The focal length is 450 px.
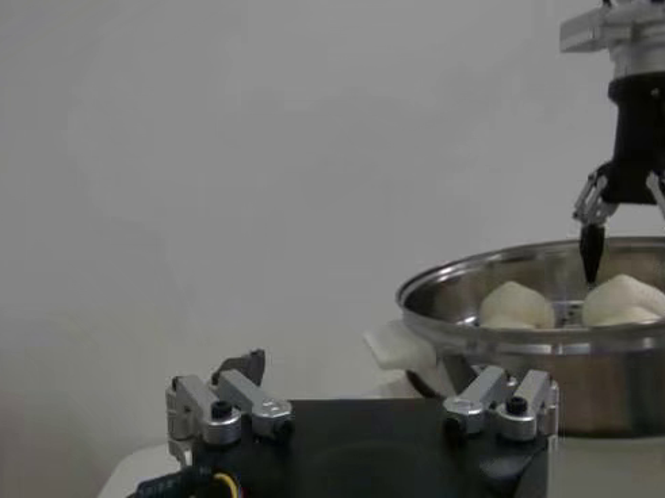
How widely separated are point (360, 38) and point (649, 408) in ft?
1.876

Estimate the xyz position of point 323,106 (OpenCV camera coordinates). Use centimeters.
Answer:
(-1.4, -20.8, 65.2)

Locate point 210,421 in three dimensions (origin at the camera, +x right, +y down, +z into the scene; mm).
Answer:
(-43, 60, 154)

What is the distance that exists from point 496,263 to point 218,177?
0.398 meters

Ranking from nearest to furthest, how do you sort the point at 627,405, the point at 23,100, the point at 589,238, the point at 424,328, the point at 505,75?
the point at 627,405
the point at 424,328
the point at 589,238
the point at 23,100
the point at 505,75

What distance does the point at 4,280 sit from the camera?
24.91 inches

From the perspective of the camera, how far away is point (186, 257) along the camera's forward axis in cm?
65.7

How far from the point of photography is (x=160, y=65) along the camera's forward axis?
620mm

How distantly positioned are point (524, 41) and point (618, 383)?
0.578 metres

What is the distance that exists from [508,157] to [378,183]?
21.1 cm

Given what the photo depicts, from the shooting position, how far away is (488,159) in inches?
27.21

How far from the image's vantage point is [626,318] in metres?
0.338

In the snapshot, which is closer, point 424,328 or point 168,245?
point 424,328

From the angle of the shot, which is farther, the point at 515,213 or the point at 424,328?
the point at 515,213

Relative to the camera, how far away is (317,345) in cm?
69.9

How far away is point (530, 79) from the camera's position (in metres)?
0.683

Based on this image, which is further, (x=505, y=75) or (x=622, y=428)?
(x=505, y=75)

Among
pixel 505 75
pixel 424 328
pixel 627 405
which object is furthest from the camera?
pixel 505 75

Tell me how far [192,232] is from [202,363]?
0.663 feet

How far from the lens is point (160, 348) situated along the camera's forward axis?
67.0 centimetres

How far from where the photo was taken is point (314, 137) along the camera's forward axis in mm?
656

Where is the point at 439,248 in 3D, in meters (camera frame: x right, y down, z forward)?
(0.168, -0.001, 0.701)

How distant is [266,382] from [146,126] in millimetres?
420
